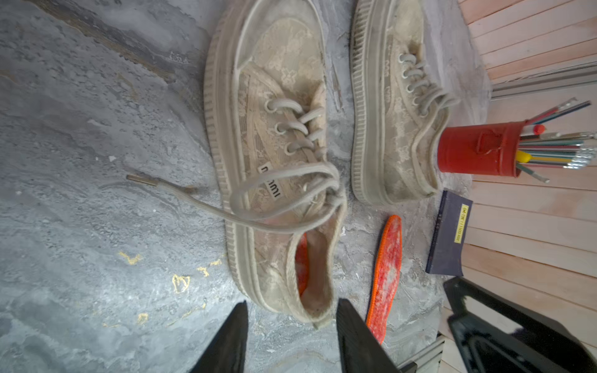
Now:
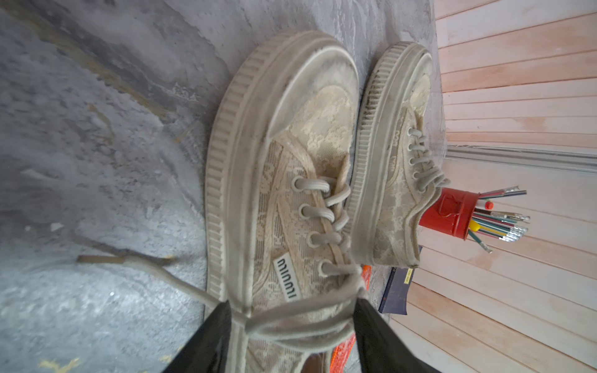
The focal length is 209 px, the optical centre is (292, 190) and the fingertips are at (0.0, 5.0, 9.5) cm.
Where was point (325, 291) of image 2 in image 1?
[302, 184]
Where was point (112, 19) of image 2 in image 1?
[121, 13]
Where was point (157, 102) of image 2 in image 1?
[160, 68]
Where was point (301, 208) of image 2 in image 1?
[276, 126]
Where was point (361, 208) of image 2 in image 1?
[367, 148]
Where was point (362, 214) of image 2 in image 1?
[368, 154]
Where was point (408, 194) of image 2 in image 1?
[411, 122]
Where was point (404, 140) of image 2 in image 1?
[396, 68]
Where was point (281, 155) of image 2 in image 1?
[250, 82]
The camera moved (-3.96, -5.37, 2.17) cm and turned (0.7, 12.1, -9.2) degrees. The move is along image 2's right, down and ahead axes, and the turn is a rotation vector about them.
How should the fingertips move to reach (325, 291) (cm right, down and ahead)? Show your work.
Same point in image 1: (302, 184)
Lens distortion: small
With the camera's turn undone = (302, 184) rotated by (-0.7, -12.1, 9.2) degrees = (258, 185)
Disparity in y = 185 - 291 = -106 px
Pixels from centre = 185 - 190 = -5 px
Depth = (focal length * move down - pixels from centre * move ahead) / disparity = (209 * (-5.37) - (-5) * 2.17) / (-106) = (-1122.33 - (-10.85)) / (-106) = -1111.48 / (-106) = 10.5 cm
Right of the camera ~ 1.6 cm
Down from the camera ~ 4.7 cm
From the fingertips = (right, down, depth) - fingertips = (1.6, 4.7, 10.5) - (0.0, 5.0, 9.5) = (1.6, -0.3, 1.0) cm
Is that point where the fingertips would close? maybe
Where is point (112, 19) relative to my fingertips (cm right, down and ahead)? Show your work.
Same point in image 1: (121, 13)
Lens distortion: small
With the camera's turn undone = (121, 13) rotated by (-0.7, -12.1, 9.2) degrees = (75, -54)
Disparity in y = -54 - 19 = -73 px
Pixels from centre = -54 - 190 = -244 px
Depth = (focal length * move down - pixels from centre * move ahead) / disparity = (209 * (-5.37) - (-244) * 2.17) / (-73) = (-1122.33 - (-529.48)) / (-73) = -592.85 / (-73) = 8.1 cm
Right of the camera ~ -7.0 cm
Down from the camera ~ -6.3 cm
From the fingertips = (right, down, depth) - fingertips = (-7.0, -6.3, 8.1) - (0.0, 5.0, 9.5) = (-7.0, -11.3, -1.4) cm
Is that point where the fingertips would close? no
